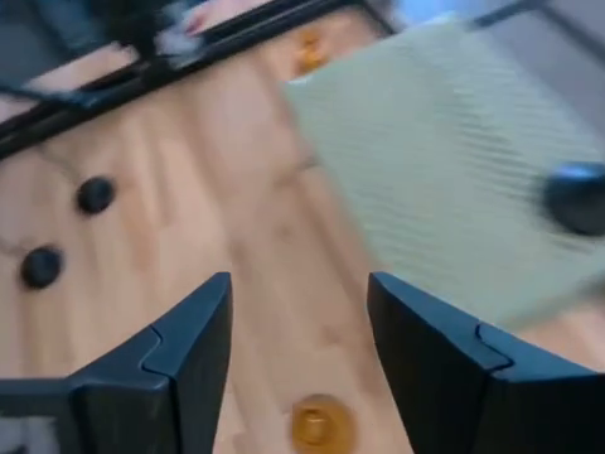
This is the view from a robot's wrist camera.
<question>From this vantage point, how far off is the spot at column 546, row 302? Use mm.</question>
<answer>317</answer>
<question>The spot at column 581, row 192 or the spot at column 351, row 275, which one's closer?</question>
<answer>spot at column 581, row 192</answer>
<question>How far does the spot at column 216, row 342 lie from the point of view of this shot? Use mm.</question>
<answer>81</answer>
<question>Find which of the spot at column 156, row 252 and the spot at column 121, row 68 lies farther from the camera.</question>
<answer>spot at column 121, row 68</answer>
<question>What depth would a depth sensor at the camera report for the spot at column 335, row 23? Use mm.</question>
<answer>703</answer>
